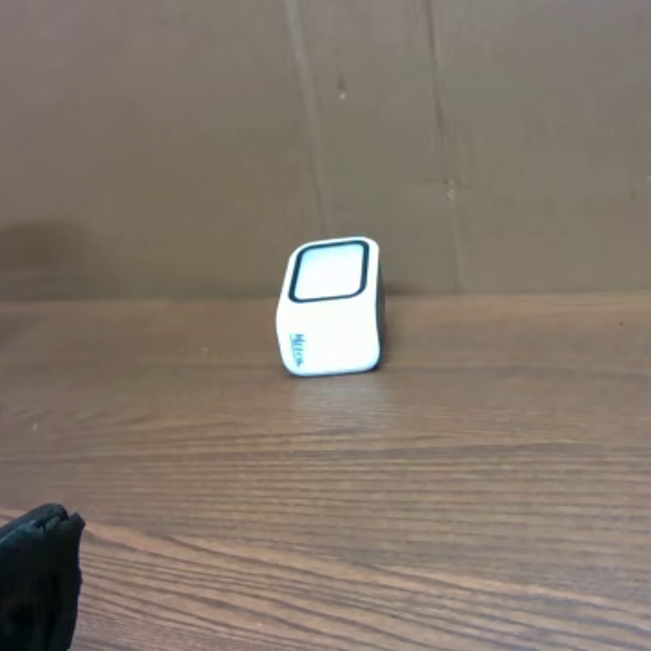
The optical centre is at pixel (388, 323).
In the camera's frame, with x right, y down, z forward, what is the (x, y, z) position of the small white box-shaped plastic scanner in millimeters?
(-51, -31, 529)
